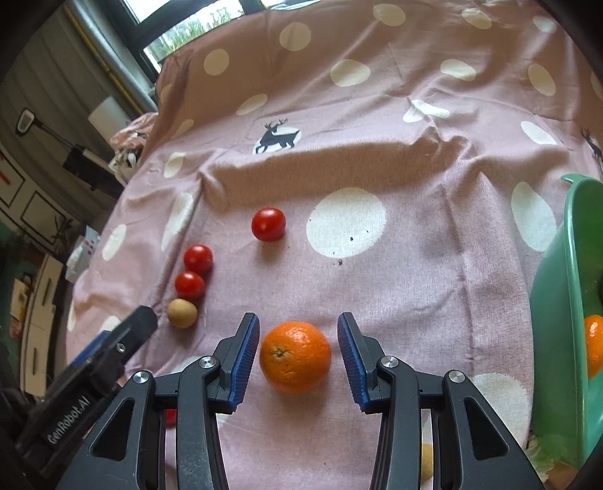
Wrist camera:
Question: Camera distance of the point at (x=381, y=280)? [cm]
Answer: Roughly 15.2 cm.

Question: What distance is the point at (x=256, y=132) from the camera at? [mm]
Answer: Around 305 mm.

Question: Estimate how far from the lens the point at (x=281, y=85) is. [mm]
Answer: That's 351 mm.

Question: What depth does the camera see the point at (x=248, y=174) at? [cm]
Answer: Close to 21.9 cm.

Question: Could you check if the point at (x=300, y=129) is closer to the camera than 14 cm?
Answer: no

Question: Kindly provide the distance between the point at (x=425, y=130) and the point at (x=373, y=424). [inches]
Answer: Looks like 9.0 in.

